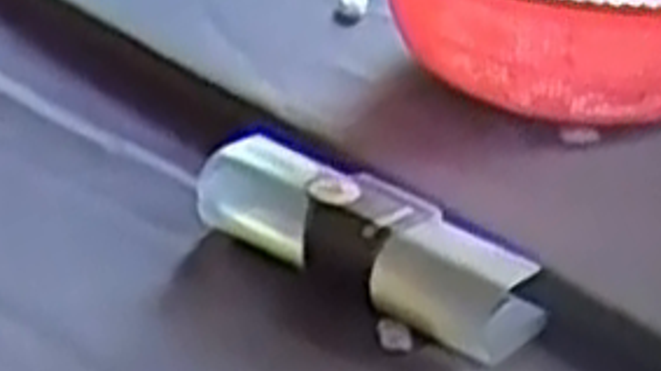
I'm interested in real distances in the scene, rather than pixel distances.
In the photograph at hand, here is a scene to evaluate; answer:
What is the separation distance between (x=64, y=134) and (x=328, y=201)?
17.4 centimetres

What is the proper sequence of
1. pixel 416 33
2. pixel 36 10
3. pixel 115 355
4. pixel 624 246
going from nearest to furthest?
pixel 115 355 < pixel 624 246 < pixel 416 33 < pixel 36 10

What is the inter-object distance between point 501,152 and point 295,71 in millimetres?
125

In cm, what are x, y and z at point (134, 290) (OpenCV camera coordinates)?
(-8.0, 4.3, 69.6)

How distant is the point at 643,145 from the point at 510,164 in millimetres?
65

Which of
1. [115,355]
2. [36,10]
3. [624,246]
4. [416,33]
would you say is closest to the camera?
[115,355]

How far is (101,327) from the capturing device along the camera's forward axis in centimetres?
67.0

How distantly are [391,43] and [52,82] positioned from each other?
174 millimetres

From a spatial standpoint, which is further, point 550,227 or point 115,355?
point 550,227

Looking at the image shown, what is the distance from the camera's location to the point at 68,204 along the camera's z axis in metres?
0.757

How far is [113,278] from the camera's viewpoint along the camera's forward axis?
703mm

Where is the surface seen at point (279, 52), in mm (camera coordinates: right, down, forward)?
(-27, -71, 894)

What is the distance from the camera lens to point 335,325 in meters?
0.681

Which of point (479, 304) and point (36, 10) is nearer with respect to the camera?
point (479, 304)

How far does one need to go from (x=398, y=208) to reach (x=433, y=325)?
0.176 ft

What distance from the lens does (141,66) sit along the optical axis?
0.877m

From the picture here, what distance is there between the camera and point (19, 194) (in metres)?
0.766

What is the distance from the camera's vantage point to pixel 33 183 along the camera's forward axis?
30.44 inches

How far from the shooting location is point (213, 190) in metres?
0.730

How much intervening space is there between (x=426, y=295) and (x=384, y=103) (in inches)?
7.65

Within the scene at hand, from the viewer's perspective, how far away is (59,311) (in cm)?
68.1

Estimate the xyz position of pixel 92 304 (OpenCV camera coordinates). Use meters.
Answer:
(-0.095, 0.048, 0.684)

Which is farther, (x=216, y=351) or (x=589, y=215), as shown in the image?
(x=589, y=215)
